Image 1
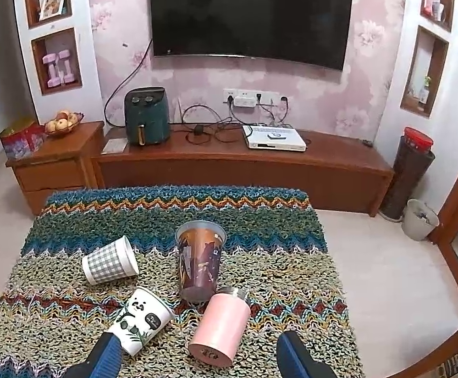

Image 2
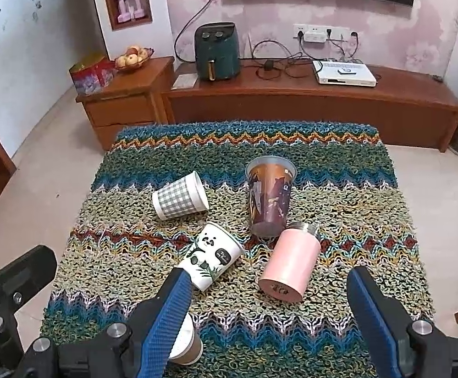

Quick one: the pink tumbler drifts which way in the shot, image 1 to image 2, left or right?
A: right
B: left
A
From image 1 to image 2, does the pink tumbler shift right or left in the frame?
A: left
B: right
B
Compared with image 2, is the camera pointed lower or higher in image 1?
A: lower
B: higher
B
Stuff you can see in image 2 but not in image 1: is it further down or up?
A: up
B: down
B
